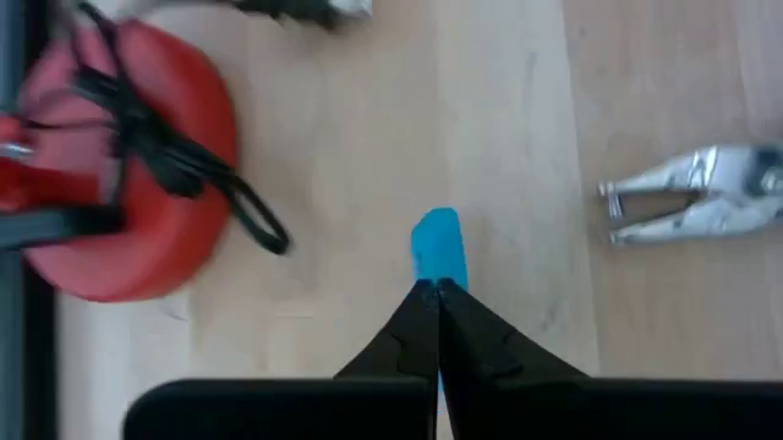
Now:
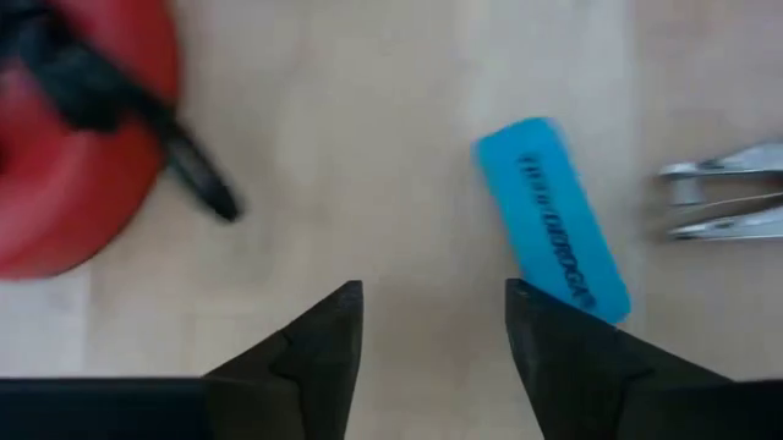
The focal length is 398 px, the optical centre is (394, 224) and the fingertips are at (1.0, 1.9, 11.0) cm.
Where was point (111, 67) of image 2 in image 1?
[201, 159]
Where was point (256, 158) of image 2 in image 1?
[298, 202]
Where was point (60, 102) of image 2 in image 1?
[167, 184]
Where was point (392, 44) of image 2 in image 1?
[391, 105]
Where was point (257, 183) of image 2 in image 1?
[301, 222]
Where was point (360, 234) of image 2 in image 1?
[382, 253]
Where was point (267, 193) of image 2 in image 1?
[309, 229]
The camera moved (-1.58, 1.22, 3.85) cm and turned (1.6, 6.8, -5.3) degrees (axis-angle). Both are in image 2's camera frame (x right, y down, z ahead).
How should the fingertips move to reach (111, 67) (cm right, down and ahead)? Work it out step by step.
Match in image 1: (201, 159)
Lens distortion: small
Corrected for the turn = (201, 159) rotated by (-1.6, -6.8, 5.3) degrees = (147, 145)
Disparity in y = 145 - 67 = 78 px
Pixels from centre = 145 - 224 = -79 px
Depth = (focal length × move down - pixels from centre × move ahead) / disparity = (398 × 1.22 - (-79) × 3.85) / 78 = (485.56 - (-304.15)) / 78 = 789.71 / 78 = 10.1 cm
Right of the camera ≈ -7.3 cm
Down from the camera ≈ -4.1 cm
From the fingertips = (right, down, depth) - fingertips = (-7.3, -4.1, 10.1) - (1.0, 1.9, 11.0) = (-8.3, -6.0, -0.9) cm
Between the fingers? no
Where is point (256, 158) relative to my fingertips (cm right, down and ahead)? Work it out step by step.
Match in image 1: (298, 202)
Lens distortion: small
Corrected for the turn = (298, 202) rotated by (-1.6, -6.8, 5.3) degrees = (249, 201)
Disparity in y = 201 - 158 = 43 px
Pixels from centre = 201 - 224 = -23 px
Depth = (focal length × move down - pixels from centre × move ahead) / disparity = (398 × 1.22 - (-23) × 3.85) / 43 = (485.56 - (-88.55)) / 43 = 574.11 / 43 = 13.4 cm
Right of the camera = (x - centre x) × depth / focal length = (256 - 394) × 13.4 / 398 = -4.6 cm
Down from the camera = (y - centre y) × depth / focal length = (158 - 224) × 13.4 / 398 = -2.2 cm
From the fingertips = (right, down, depth) - fingertips = (-4.6, -2.2, 13.4) - (1.0, 1.9, 11.0) = (-5.6, -4.1, 2.4) cm
Between the fingers? no
